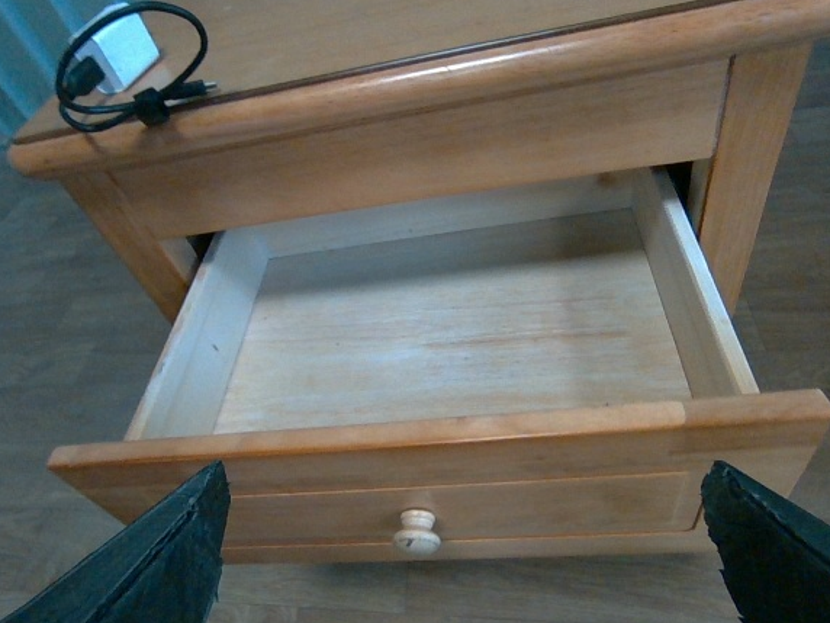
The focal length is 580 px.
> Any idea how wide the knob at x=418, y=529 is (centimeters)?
Approx. 2.0 centimetres.
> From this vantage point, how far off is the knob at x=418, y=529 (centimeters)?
Approx. 30.3 centimetres.
